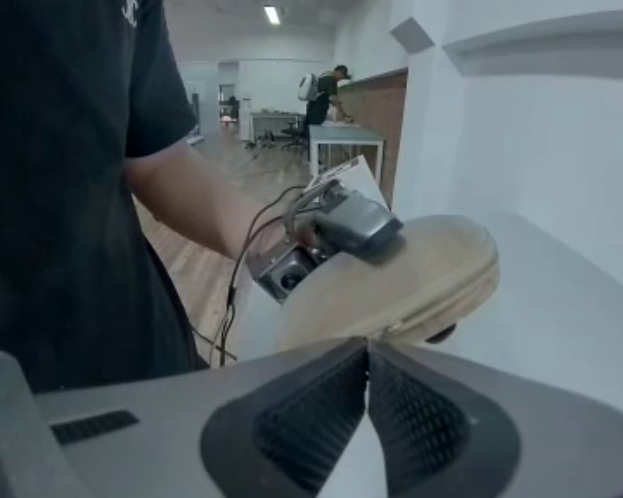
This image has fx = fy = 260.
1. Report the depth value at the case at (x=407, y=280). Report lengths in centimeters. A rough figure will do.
12cm
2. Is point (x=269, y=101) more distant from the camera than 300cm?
yes
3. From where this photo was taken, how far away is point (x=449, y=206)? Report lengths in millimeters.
1453mm
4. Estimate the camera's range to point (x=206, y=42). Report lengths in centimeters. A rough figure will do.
456cm
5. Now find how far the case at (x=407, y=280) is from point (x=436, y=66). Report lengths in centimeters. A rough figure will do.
153cm
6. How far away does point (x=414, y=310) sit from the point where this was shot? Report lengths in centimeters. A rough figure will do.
12cm
